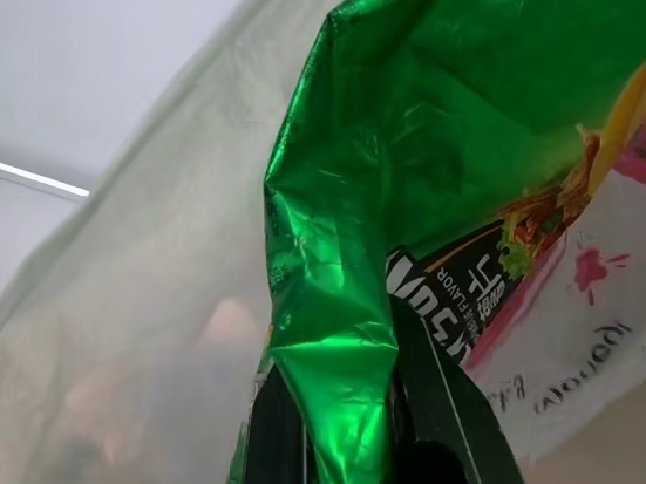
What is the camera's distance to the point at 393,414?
0.210 feet

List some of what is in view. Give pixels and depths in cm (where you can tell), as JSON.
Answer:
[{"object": "green snack packet", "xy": [400, 205], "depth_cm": 8.8}, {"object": "plastic bag", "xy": [585, 358]}]

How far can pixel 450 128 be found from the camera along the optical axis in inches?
3.37

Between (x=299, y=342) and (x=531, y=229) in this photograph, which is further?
(x=531, y=229)

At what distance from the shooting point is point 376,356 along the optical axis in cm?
6.2

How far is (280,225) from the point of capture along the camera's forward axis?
0.221ft

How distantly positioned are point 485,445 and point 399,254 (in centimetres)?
4.2

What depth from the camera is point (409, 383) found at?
0.215 ft

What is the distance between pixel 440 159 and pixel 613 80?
4.2cm

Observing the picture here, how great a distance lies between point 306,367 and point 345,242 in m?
0.02

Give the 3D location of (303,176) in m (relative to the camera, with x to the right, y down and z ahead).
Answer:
(-0.003, -0.010, 0.068)

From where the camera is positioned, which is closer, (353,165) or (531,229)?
(353,165)

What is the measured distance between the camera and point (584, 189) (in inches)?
4.80

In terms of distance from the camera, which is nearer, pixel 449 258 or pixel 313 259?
pixel 313 259

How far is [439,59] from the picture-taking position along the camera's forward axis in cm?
8.1

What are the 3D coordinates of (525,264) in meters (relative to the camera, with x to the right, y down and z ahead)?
(0.052, 0.006, 0.122)

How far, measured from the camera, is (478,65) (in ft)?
0.28
